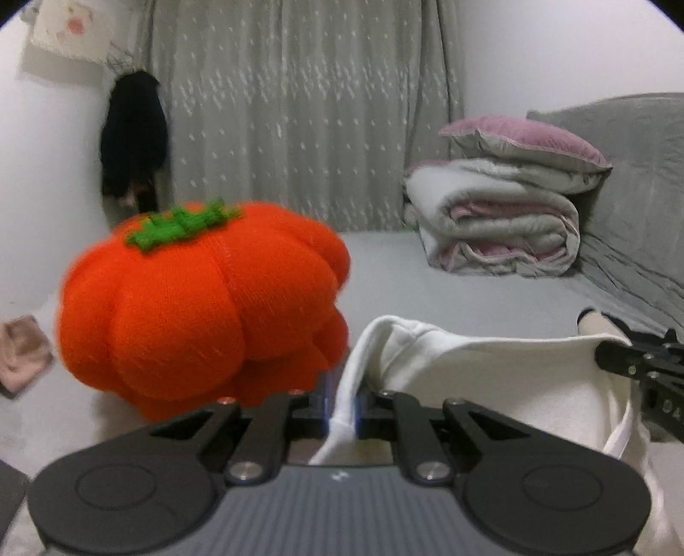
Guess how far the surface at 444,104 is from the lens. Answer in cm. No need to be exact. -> 189 cm
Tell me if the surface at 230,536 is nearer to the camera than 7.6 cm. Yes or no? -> yes
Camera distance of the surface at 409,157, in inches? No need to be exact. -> 81 in
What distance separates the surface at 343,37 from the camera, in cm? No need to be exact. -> 167 cm
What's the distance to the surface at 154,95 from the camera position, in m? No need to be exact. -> 1.67 m
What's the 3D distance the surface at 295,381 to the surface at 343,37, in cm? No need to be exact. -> 233 cm
